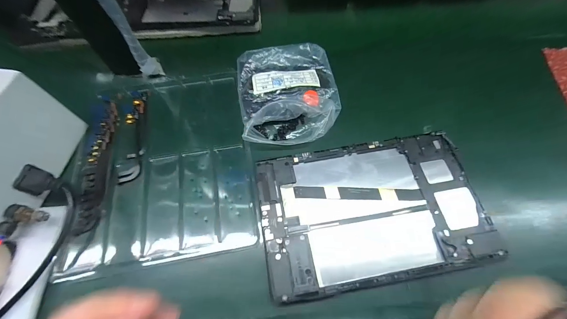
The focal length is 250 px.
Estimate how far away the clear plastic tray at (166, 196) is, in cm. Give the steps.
Edges: (148, 85), (148, 268)
Real size ≈ 24.0 cm
Size in pixels = 268 - 85 = 183 px
Distance from the camera = focal length · real size / size in pixels = 250 · 24.0 / 183 = 32.8 cm
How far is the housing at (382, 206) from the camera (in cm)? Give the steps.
Edges: (261, 237), (478, 197)
Real size ≈ 24.1 cm
Size in pixels = √((478 - 261)² + (237 - 197)²) = 221 px
Distance from the camera = focal length · real size / size in pixels = 250 · 24.1 / 221 = 27.3 cm
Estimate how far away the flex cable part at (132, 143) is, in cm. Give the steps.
Edges: (137, 91), (128, 182)
Real size ≈ 12.6 cm
Size in pixels = √((137 - 128)² + (182 - 91)²) = 91 px
Distance from the camera = focal length · real size / size in pixels = 250 · 12.6 / 91 = 34.6 cm
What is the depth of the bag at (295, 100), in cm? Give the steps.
Edges: (237, 94), (339, 94)
Real size ≈ 14.7 cm
Size in pixels = 339 - 237 = 102 px
Distance from the camera = focal length · real size / size in pixels = 250 · 14.7 / 102 = 36.0 cm
